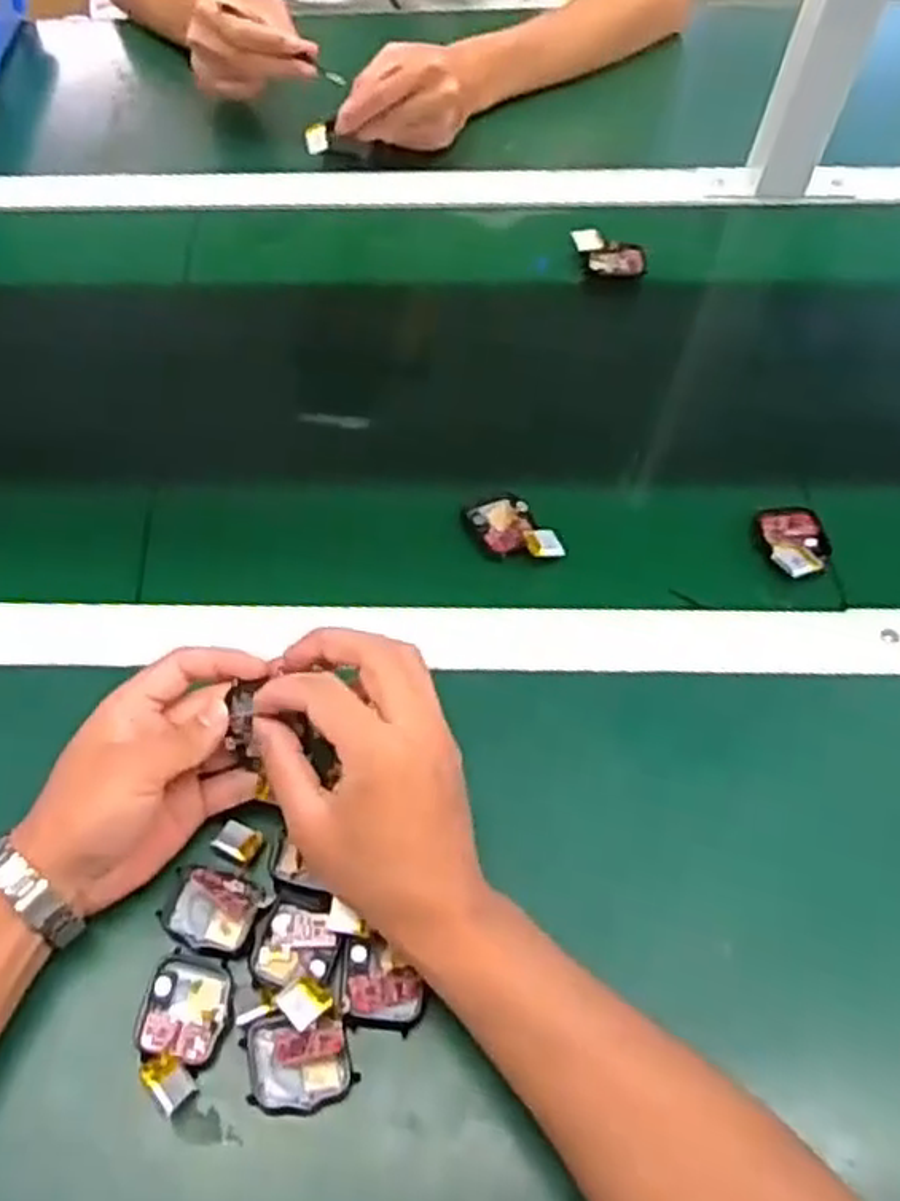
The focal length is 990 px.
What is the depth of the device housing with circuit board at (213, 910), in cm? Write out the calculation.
Edges: (174, 890), (253, 929)
True span ≈ 4.2 cm
Span in the image = √((253 - 174)² + (929 - 890)²) = 88 px
Distance from the camera = focal length · true span / span in the image = 990 · 4.2 / 88 = 47.2 cm
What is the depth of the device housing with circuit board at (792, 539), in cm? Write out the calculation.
Edges: (756, 541), (828, 541)
True span ≈ 4.3 cm
Span in the image = 828 - 756 = 72 px
Distance from the camera = focal length · true span / span in the image = 990 · 4.3 / 72 = 59.1 cm
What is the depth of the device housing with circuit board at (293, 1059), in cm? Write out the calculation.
Edges: (247, 1065), (352, 1065)
True span ≈ 4.6 cm
Span in the image = 352 - 247 = 105 px
Distance from the camera = focal length · true span / span in the image = 990 · 4.6 / 105 = 43.4 cm
